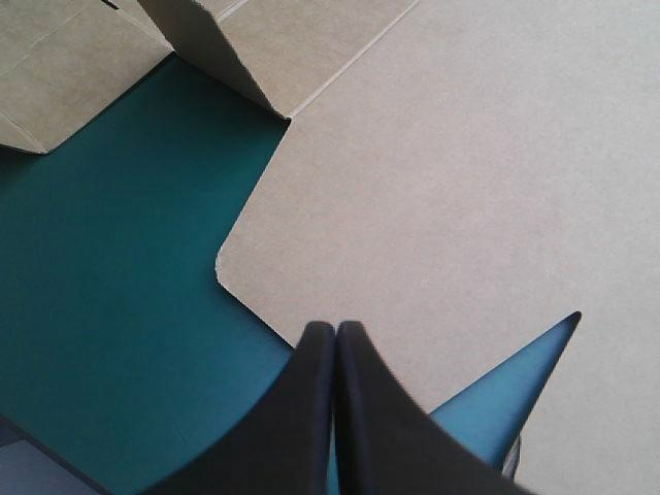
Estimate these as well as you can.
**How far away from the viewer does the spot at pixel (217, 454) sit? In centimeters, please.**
6.8 cm from the camera.

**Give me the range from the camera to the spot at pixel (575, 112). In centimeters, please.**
Looks like 29.5 cm.

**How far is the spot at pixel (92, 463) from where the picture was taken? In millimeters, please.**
Maybe 218 mm.

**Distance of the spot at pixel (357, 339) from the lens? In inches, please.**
I'd say 4.2 in.

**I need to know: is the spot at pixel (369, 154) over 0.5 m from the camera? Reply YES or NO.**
NO

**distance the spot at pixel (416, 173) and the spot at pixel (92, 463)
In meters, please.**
They're about 0.205 m apart.

